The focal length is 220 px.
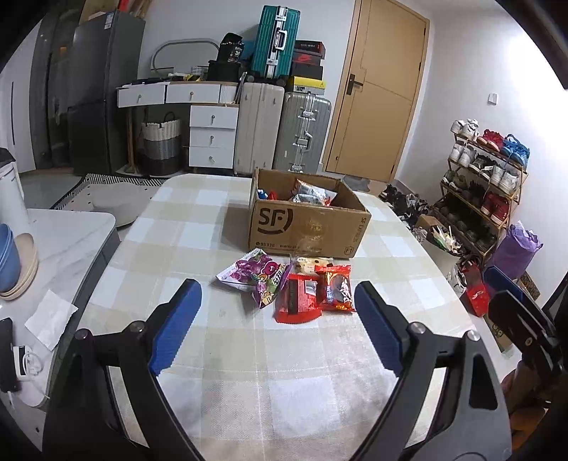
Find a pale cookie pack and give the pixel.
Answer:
(312, 263)

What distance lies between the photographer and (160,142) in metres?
1.408

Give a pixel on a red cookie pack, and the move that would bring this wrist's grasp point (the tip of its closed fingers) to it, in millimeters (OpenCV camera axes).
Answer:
[336,287], offset (87, 60, 180)

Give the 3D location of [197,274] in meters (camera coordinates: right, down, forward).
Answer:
(-0.127, 0.080, 0.327)

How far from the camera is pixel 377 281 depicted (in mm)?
371

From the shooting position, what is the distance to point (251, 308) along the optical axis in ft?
0.965

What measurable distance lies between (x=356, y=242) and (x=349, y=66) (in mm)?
2042

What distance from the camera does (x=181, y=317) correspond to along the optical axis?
3.43 inches

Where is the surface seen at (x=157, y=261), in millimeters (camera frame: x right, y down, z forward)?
(-205, 64, 330)

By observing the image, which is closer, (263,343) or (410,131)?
(263,343)

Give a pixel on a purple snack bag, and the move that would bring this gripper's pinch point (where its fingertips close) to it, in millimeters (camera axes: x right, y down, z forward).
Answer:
(259, 277), offset (-26, 41, 171)

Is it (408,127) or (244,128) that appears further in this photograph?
(408,127)

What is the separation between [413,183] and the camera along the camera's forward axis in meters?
2.105

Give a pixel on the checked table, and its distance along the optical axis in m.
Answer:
(199, 220), 0.446 m

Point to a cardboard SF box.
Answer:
(309, 227)

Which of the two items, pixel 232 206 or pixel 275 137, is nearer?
pixel 232 206

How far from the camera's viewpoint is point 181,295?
0.094m

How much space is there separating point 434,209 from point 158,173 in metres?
2.288

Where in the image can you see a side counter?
(71, 241)

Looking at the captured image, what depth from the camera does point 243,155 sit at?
1.563 meters

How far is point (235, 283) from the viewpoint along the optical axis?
306 mm

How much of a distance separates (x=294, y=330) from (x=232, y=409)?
137 mm

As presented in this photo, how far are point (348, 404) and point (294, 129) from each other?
1562mm
